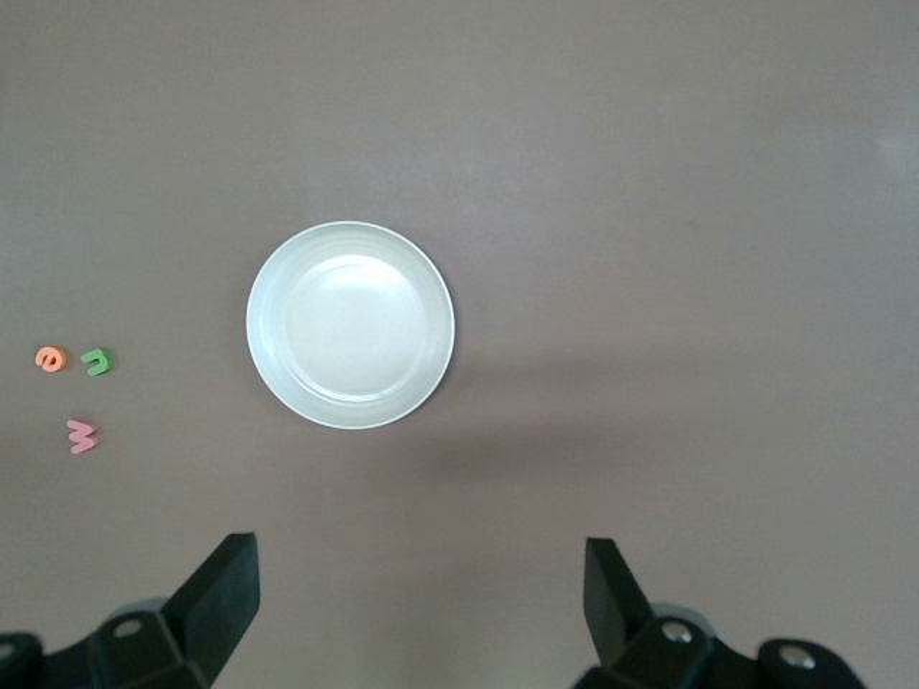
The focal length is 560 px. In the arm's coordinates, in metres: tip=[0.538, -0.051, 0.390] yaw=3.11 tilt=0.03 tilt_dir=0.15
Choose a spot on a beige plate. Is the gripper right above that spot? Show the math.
Beige plate: pixel (349, 326)
Spot straight below the gripper: (458, 359)
Gap right in the picture ≈ -0.107 m
Gap up in the picture ≈ 0.035 m
Picture right, in the arm's axes = (cos(yaw), sin(yaw)) = (cos(3.11), sin(3.11)) = (-1.000, 0.032)
Picture up, in the arm's axes = (-sin(yaw), cos(yaw)) = (-0.032, -1.000)
Move = gap right × picture right + gap up × picture up = -0.107 × (-1.000, 0.032) + 0.035 × (-0.032, -1.000) = (0.106, -0.038) m
New position = tip + move = (0.538, -0.051) + (0.106, -0.038) = (0.644, -0.089) m
Length of the move = √(0.106² + (-0.038)²) = 0.113 m
Lined up (within 0.02 m)? 0.113 ≥ 0.02, so no
